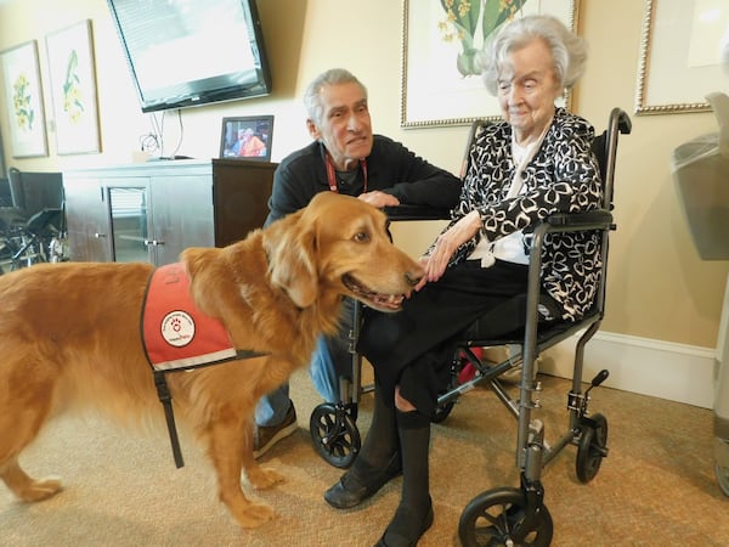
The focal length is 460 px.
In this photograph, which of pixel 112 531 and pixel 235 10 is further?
pixel 235 10

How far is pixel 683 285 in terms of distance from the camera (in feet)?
6.18

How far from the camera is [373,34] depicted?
2500 millimetres

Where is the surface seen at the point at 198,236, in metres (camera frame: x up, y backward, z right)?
(0.19, -2.41, -0.86)

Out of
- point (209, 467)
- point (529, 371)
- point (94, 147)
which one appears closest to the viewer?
point (529, 371)

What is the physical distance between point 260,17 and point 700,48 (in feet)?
7.78

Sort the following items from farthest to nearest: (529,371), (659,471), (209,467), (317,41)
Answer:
1. (317,41)
2. (659,471)
3. (209,467)
4. (529,371)

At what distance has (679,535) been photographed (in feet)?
4.00

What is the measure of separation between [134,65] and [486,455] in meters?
3.74

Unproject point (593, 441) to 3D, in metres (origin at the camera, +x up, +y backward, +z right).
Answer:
(-0.51, -1.41, 0.70)

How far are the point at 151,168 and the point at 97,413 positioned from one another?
1.74 m

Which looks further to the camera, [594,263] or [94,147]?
[94,147]

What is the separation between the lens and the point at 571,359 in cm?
216

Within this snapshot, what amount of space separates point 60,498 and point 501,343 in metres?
1.39

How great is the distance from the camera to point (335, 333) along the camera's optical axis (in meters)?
1.31

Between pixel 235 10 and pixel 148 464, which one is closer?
pixel 148 464

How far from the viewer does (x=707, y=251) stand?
154 cm

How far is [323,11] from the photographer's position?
8.75ft

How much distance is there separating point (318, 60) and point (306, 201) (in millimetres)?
1510

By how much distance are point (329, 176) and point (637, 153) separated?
128 cm

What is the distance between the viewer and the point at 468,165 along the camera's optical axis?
1564mm

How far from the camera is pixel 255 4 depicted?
2723 mm

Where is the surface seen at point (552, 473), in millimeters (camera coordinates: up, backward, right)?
(-644, -1490, 605)
